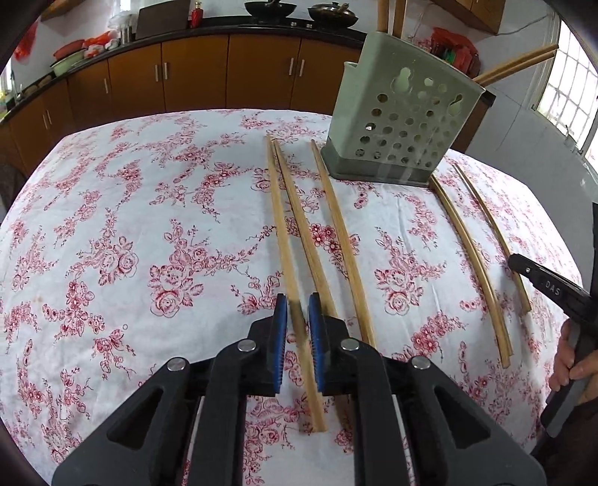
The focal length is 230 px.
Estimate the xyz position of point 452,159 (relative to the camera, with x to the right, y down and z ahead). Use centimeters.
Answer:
(27.6, -14.9, 32.6)

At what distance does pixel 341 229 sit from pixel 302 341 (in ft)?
0.280

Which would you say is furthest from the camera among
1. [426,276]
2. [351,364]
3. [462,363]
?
[426,276]

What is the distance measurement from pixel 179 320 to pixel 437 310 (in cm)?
16.9

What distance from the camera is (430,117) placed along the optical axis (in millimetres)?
161

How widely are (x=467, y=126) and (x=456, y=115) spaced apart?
1820 millimetres

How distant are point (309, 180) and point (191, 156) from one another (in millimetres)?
119

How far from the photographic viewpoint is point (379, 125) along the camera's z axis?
0.168 m

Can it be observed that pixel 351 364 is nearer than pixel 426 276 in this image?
Yes

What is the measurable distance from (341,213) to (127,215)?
175 mm

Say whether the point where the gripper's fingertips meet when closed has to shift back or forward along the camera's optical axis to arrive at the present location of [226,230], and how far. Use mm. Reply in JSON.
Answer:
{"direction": "forward", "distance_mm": 23}

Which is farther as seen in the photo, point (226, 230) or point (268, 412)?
point (226, 230)

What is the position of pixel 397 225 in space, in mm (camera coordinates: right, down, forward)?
(85, -15, 185)

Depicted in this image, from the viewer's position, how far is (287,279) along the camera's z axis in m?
0.138

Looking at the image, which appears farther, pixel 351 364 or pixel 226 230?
pixel 226 230

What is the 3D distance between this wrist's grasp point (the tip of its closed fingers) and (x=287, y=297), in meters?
0.007

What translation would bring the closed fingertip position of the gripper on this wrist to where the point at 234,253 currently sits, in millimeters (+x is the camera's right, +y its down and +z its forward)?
(-41, -28, 13)

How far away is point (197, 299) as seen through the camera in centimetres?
12.1

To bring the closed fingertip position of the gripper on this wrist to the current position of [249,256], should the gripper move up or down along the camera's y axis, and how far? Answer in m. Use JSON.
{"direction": "up", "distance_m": 0.026}

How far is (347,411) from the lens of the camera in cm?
9.5

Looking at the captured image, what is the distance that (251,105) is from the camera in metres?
1.138

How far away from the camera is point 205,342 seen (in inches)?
4.22

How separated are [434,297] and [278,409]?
130 mm

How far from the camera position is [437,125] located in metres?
0.169

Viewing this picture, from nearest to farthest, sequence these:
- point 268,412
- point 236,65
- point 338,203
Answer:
point 268,412, point 338,203, point 236,65

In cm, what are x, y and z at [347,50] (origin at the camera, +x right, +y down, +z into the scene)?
(26.7, -104.3, 90.6)

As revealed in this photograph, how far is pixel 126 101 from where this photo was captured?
2.893 feet
